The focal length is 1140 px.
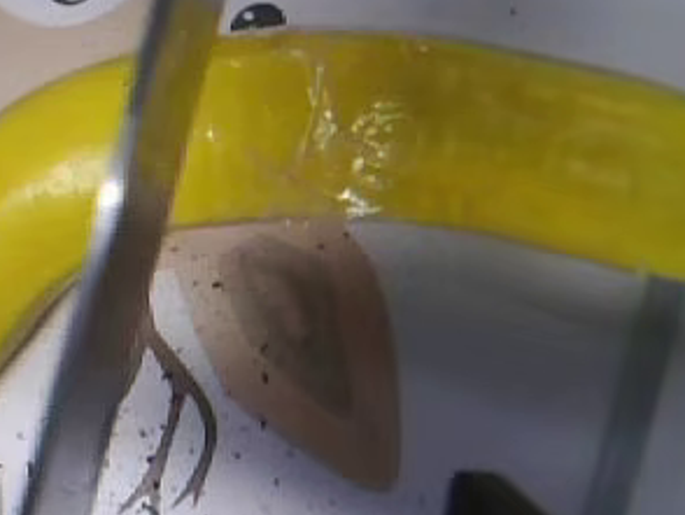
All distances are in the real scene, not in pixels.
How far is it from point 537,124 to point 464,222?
0.021m

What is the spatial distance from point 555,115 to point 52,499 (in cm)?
12.4

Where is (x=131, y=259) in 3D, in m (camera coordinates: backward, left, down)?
(-0.221, 0.041, 0.000)

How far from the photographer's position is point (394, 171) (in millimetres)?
197

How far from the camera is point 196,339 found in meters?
0.228

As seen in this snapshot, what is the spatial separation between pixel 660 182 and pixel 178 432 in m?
0.102

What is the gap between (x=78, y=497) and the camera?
0.229m

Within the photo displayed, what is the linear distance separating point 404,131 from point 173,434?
8.0 centimetres

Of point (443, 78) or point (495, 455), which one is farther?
point (495, 455)

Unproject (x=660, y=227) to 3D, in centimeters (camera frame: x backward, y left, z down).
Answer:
(-20.0, -5.2, -0.5)

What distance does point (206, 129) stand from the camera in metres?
0.194

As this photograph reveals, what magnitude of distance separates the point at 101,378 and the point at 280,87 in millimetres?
74

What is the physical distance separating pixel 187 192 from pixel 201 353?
4.4 centimetres

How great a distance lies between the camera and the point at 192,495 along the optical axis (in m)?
0.230

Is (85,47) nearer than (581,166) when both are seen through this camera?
No

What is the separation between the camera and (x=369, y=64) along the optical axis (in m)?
0.196

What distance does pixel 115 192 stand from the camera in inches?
7.69

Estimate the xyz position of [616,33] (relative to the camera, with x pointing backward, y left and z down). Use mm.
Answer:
(-232, -53, -43)

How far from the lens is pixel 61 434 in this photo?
228 mm

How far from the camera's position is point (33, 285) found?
0.657 ft
